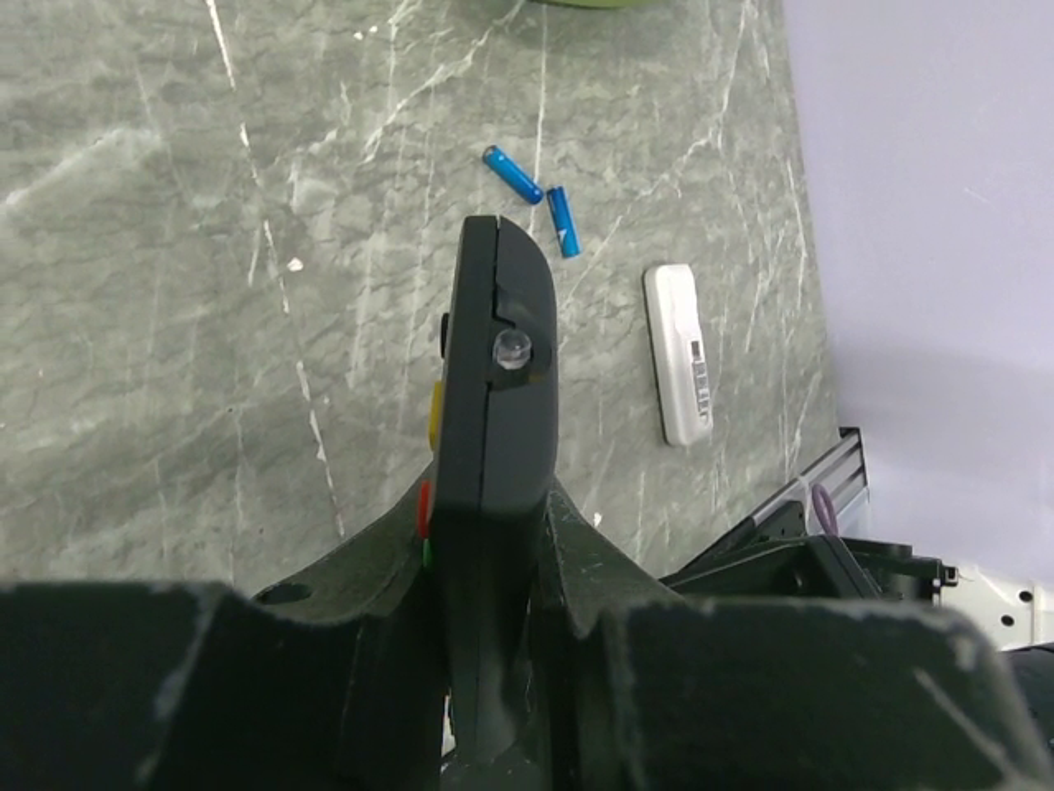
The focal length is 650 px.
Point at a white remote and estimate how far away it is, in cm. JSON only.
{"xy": [679, 355], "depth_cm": 46.3}
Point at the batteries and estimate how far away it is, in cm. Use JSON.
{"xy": [513, 173], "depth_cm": 36.9}
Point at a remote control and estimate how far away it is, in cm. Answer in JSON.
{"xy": [504, 379], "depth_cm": 7.5}
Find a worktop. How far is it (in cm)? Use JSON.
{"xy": [196, 330], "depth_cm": 25.6}
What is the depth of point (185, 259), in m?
0.253
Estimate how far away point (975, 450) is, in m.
0.668
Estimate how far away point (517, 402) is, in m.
0.074
